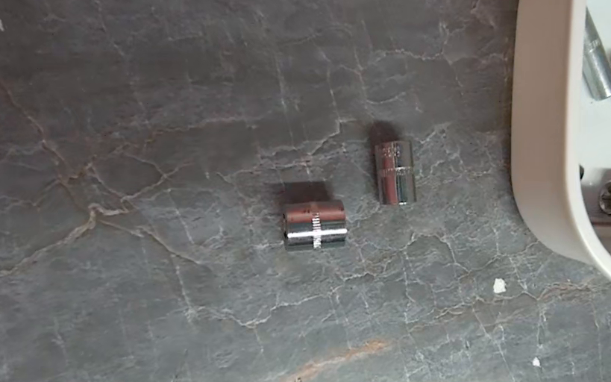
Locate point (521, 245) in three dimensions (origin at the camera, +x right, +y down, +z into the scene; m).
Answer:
(0.109, 0.025, 0.238)

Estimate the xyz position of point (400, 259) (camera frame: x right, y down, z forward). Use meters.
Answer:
(0.045, 0.031, 0.231)

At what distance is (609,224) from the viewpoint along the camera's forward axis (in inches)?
9.14

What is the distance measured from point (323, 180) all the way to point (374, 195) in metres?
0.024

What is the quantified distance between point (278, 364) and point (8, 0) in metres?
0.171

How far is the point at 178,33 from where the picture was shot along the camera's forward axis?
0.732 feet

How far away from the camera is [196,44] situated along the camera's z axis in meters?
0.223

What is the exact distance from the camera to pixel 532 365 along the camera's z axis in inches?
9.36

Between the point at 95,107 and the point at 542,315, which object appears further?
the point at 542,315

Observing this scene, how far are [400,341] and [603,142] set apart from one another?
0.459 feet

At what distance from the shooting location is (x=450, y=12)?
0.236 m

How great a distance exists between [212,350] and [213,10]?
13.4cm

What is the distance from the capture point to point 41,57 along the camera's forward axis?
21.7 centimetres

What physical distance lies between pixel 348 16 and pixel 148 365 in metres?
0.166

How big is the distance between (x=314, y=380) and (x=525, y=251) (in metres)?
0.120

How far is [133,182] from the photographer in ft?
0.719

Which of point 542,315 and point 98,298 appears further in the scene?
point 542,315

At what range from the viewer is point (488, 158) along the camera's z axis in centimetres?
23.7

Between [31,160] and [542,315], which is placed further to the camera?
[542,315]

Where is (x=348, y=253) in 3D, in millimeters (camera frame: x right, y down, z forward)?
(21, 27, 228)

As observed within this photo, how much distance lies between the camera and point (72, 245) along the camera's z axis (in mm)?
216
